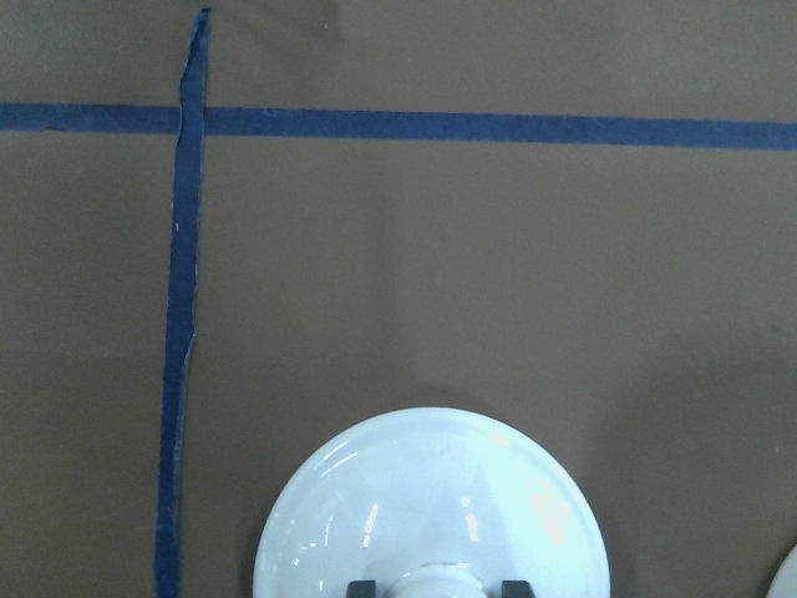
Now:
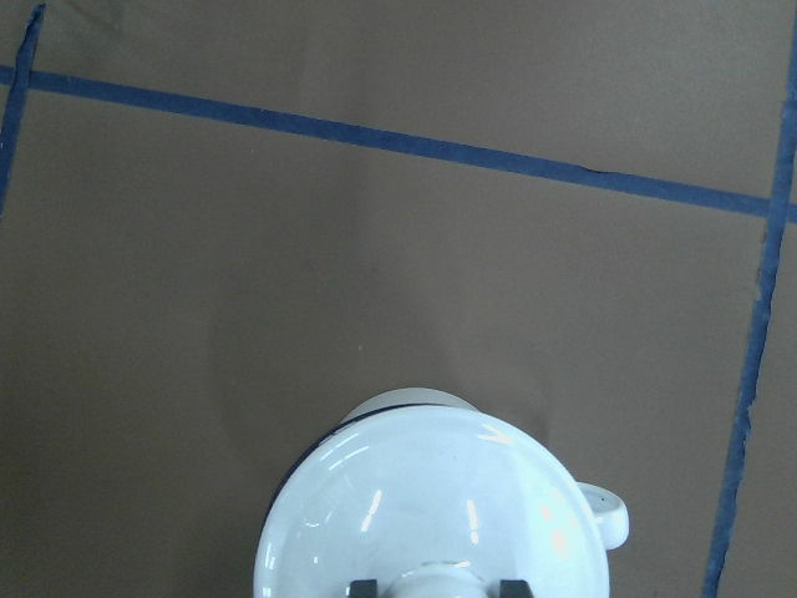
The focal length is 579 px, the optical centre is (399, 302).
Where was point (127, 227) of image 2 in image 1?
[394, 323]
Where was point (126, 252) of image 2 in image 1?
[398, 362]
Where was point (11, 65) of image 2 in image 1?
[175, 104]
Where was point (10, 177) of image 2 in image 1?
[198, 274]
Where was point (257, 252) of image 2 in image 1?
[598, 332]
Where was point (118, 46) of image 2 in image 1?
[336, 54]
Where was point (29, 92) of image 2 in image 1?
[207, 141]
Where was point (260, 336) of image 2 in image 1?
[626, 461]
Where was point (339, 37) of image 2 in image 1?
out of view
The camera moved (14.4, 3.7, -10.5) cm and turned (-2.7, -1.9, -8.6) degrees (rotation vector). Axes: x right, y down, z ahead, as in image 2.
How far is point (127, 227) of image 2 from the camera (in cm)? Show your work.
Same point in image 1: (394, 323)
Lens distortion: small
Corrected for the turn = (394, 323) rotated by (2.7, 1.9, 8.6) degrees = (412, 296)
Parallax in x = 412 - 127 = 285 px
Pixels from centre = 412 - 399 = 13 px
Depth = (focal length * move right - pixels from centre * move ahead) / parallax = (579 * 14.4 - 13 * (-10.5)) / 285 = (8337.6 - (-136.5)) / 285 = 8474.1 / 285 = 29.7 cm
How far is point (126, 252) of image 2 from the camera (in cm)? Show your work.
Same point in image 1: (398, 362)
Lens distortion: small
Corrected for the turn = (398, 362) rotated by (2.7, 1.9, 8.6) degrees = (410, 335)
Parallax in x = 410 - 126 = 284 px
Pixels from centre = 410 - 399 = 11 px
Depth = (focal length * move right - pixels from centre * move ahead) / parallax = (579 * 14.4 - 11 * (-10.5)) / 284 = (8337.6 - (-115.5)) / 284 = 8453.1 / 284 = 29.8 cm
